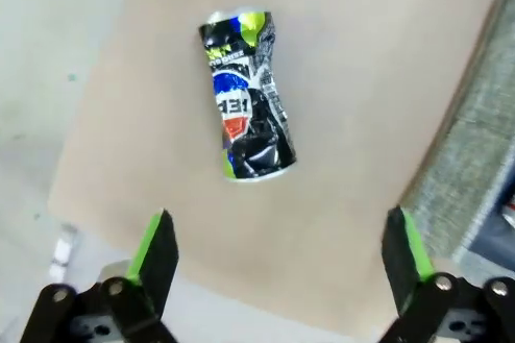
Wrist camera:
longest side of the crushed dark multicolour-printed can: 4.2 inches
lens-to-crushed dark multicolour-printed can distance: 9.5 inches
